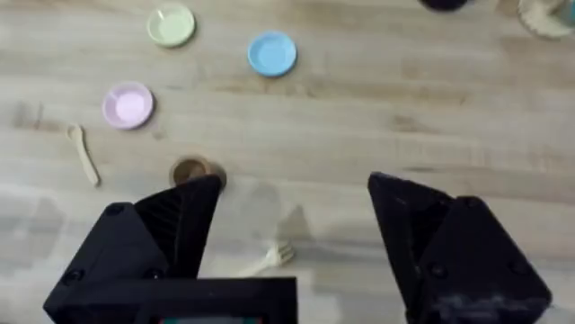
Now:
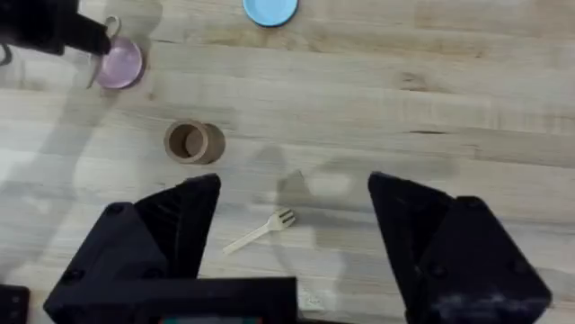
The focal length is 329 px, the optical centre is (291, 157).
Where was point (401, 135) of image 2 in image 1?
[395, 172]
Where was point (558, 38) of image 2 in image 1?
[532, 86]
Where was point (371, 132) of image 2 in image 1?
[366, 170]
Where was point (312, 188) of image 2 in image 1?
[310, 223]
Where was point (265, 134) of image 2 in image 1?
[266, 171]
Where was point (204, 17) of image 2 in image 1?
[212, 67]
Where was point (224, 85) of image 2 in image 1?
[228, 127]
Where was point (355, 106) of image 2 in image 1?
[350, 146]
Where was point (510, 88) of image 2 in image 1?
[494, 130]
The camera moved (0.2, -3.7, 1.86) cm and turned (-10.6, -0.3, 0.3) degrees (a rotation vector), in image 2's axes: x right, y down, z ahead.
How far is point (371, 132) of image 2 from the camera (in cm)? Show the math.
Same point in image 1: (366, 170)
Lens distortion: small
Without the rotation = (366, 170) rotated by (10.6, 0.3, -0.3) degrees = (368, 108)
Parallax in y = 108 − 132 = -24 px
Pixels from centre = 108 − 157 = -49 px
Depth = (focal length × move down − pixels from centre × move ahead) ÷ parallax = (329 × (-3.7) − (-49) × 1.86) ÷ (-24) = (-1217.3 − (-91.14)) ÷ (-24) = -1126.16 ÷ (-24) = 46.9 cm
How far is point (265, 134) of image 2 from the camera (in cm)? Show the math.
Same point in image 1: (266, 171)
Lens distortion: small
Without the rotation = (266, 171) rotated by (10.6, 0.3, -0.3) degrees = (267, 110)
Parallax in y = 110 − 134 = -24 px
Pixels from centre = 110 − 157 = -47 px
Depth = (focal length × move down − pixels from centre × move ahead) ÷ parallax = (329 × (-3.7) − (-47) × 1.86) ÷ (-24) = (-1217.3 − (-87.42)) ÷ (-24) = -1129.88 ÷ (-24) = 47.1 cm
